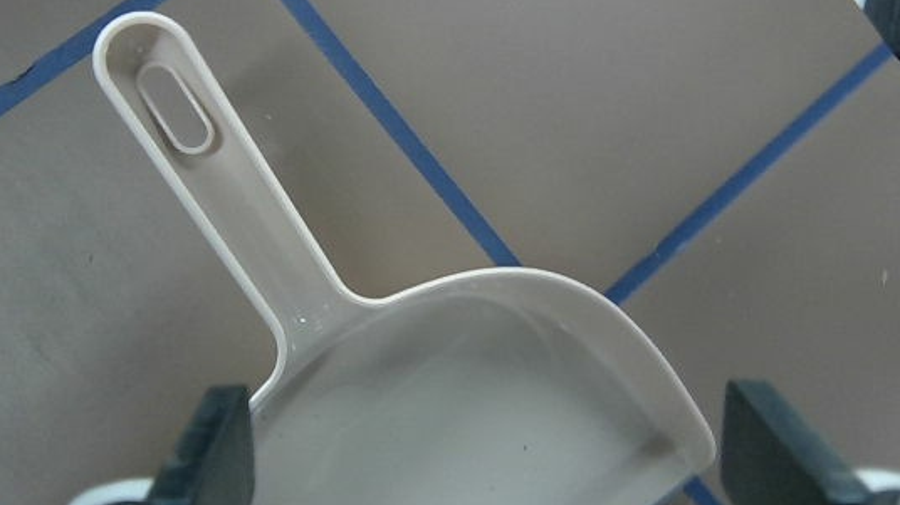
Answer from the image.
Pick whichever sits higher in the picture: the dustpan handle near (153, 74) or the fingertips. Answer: the dustpan handle near (153, 74)
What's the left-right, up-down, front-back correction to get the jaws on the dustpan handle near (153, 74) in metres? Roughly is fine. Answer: left by 0.13 meters, then up by 0.05 meters, then forward by 0.19 meters
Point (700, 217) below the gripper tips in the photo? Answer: no
